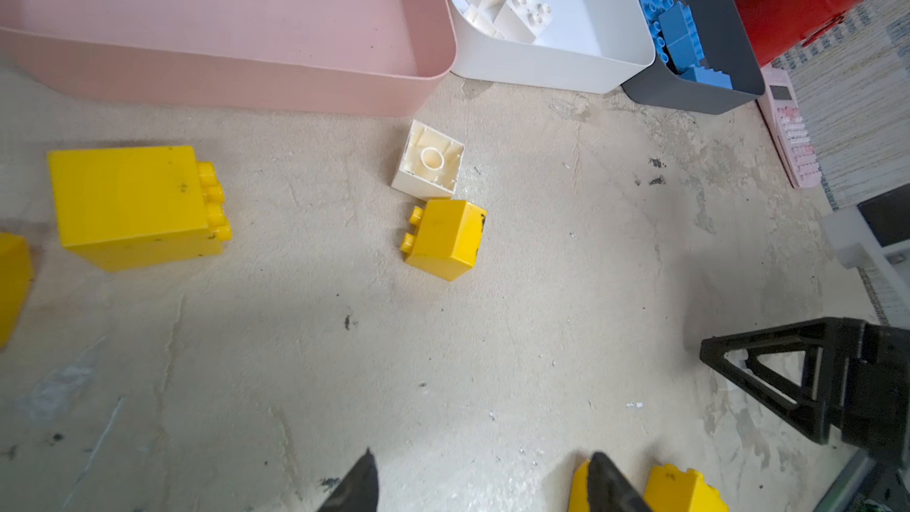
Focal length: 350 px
(1) If this photo were flipped top-to-bottom, would the cream white lego at column 430, row 158 be to the left or right of the yellow brick at column 137, row 197?
Solution: right
(2) Poking the yellow brick at column 137, row 197 so it drifts toward the cream white lego at column 430, row 158: right or left side, as the camera sees it?
Solution: left
